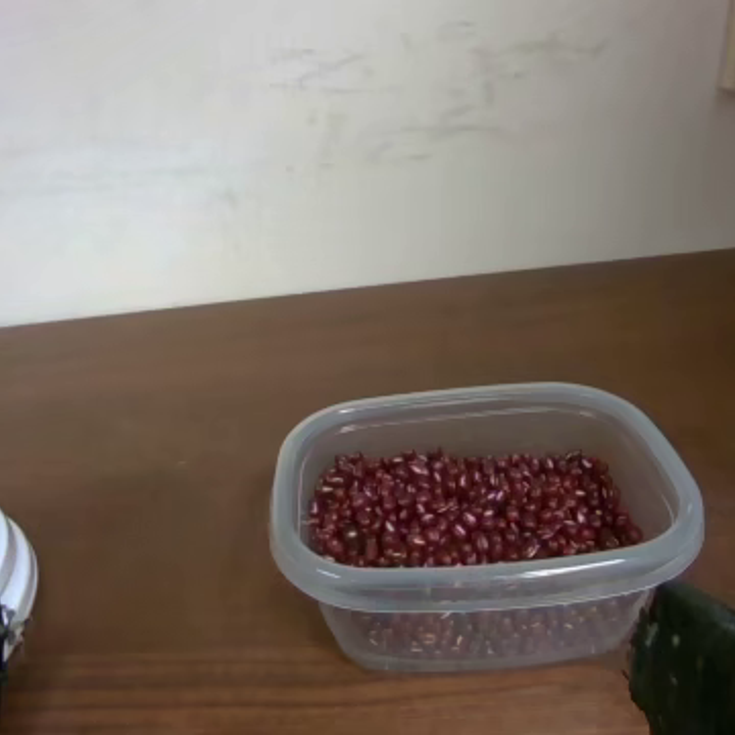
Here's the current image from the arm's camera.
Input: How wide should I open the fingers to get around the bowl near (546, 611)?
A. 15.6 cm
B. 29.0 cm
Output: A. 15.6 cm
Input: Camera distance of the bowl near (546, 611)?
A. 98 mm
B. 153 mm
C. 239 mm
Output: C. 239 mm
